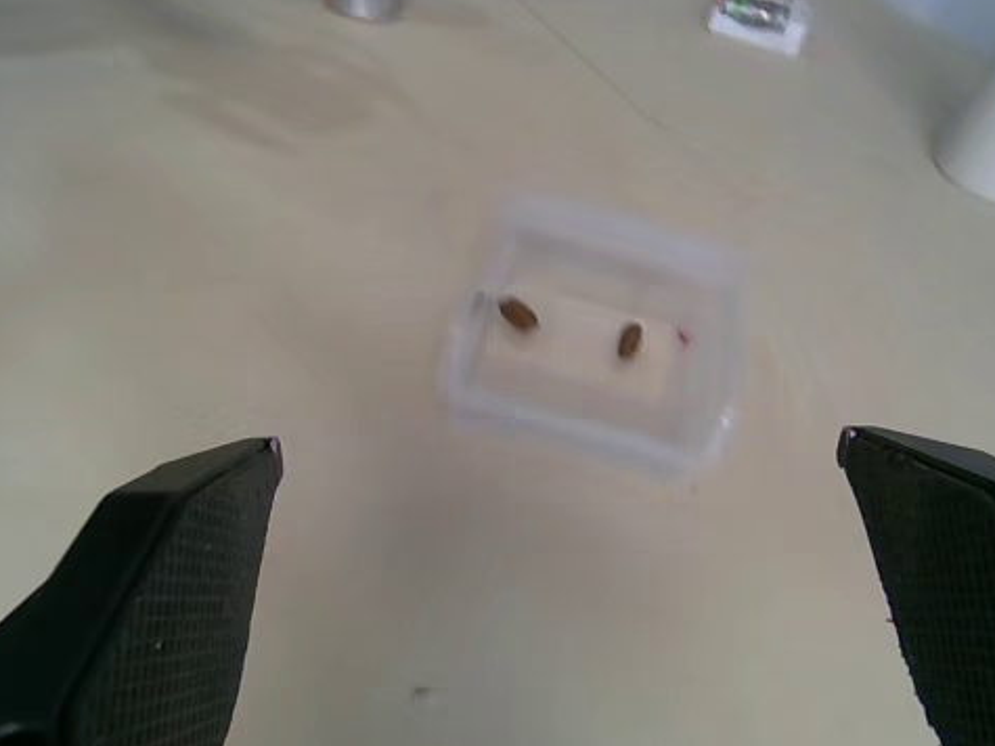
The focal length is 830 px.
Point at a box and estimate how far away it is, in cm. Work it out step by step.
Position in the image: (600, 357)
Edge pixels: (470, 294), (739, 369)
Apparent span = sqrt((739 - 470)**2 + (369 - 294)**2) = 279 px
Actual span ~ 11.7 cm
Depth = focal length * actual span / apparent span = 830 * 11.7 / 279 = 34.8 cm
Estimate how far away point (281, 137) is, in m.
0.412
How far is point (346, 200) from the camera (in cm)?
38.5
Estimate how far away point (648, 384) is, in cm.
33.4
